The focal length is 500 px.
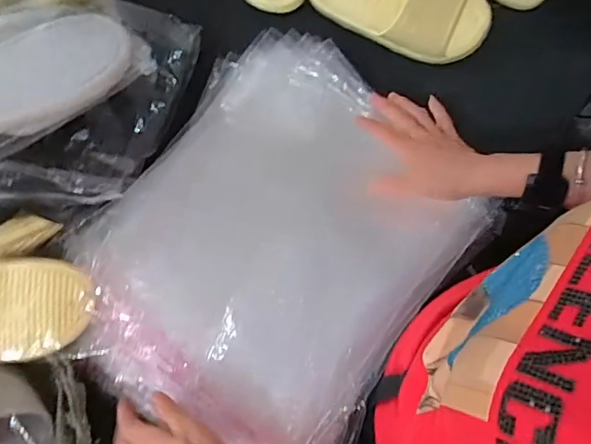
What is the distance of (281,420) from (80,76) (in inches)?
16.16

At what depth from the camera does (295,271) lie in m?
0.581

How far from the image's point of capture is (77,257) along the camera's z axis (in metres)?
0.560

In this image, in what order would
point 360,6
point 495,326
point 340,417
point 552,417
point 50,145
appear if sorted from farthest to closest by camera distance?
point 360,6 > point 50,145 > point 340,417 > point 495,326 > point 552,417

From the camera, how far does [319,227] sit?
59.0cm

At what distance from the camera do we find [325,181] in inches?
22.97

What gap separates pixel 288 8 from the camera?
0.725 metres

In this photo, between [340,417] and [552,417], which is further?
[340,417]

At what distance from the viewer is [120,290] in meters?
0.555

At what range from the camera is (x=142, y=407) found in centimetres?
55.6

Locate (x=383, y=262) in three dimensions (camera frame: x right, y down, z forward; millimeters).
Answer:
(102, 47, 574)

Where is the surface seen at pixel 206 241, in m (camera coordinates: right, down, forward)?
(-0.103, 0.023, 0.584)

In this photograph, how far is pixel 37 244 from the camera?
0.571 m

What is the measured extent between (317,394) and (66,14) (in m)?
0.489

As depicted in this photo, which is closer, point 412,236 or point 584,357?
point 584,357

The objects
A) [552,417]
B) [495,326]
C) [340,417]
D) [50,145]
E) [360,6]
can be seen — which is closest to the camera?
[552,417]

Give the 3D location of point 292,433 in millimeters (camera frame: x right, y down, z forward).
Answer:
(-2, 215, 496)

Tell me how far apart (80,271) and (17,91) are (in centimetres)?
19.5

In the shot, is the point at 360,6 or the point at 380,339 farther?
the point at 360,6

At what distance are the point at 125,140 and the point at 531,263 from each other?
0.488 meters

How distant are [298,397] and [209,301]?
0.146 metres

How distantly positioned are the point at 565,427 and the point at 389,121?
0.406 meters

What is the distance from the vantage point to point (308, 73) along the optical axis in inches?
24.03
